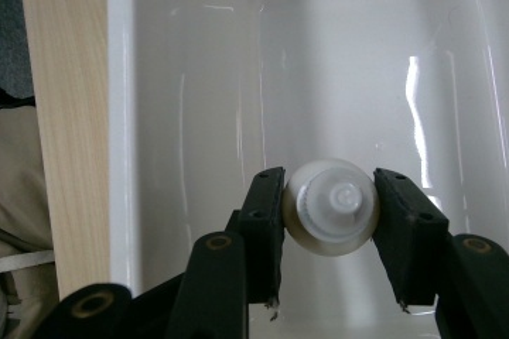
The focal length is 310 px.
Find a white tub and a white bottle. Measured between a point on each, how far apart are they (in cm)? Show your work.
White tub: at (434, 89), depth ≈ 19.8 cm
White bottle: at (330, 206), depth ≈ 8.6 cm
Difference in the image plane ≈ 10.1 cm
Depth difference = 19.8 - 8.6 = 11.2 cm
Total distance = sqrt(difference in the image plane^2 + depth difference^2) = sqrt(10.1^2 + 11.2^2) = 15.1 cm
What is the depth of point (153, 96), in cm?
21.4
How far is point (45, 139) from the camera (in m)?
0.22
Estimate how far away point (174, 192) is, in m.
0.21
